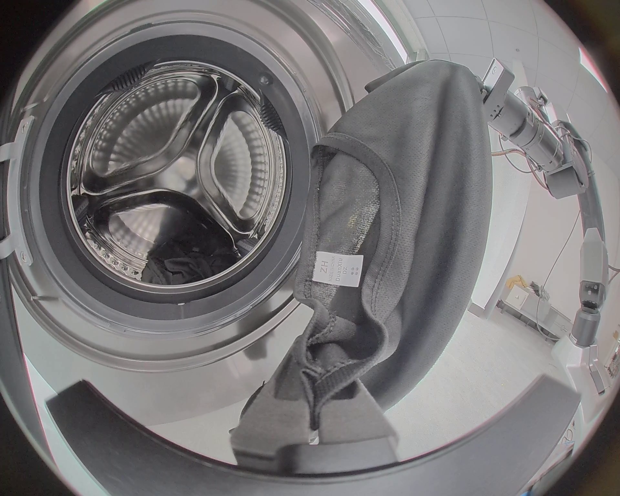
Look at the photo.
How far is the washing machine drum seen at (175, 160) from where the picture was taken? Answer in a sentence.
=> The depth of the washing machine drum seen at (175, 160) is 10.8 inches.
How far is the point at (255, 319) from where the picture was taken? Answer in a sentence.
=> The depth of the point at (255, 319) is 8.8 inches.
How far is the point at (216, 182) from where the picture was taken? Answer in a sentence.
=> The depth of the point at (216, 182) is 14.2 inches.
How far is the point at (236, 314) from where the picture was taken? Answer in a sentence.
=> The depth of the point at (236, 314) is 7.8 inches.
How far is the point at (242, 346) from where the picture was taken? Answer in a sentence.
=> The depth of the point at (242, 346) is 8.7 inches.
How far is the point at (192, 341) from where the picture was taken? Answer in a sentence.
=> The depth of the point at (192, 341) is 6.6 inches.
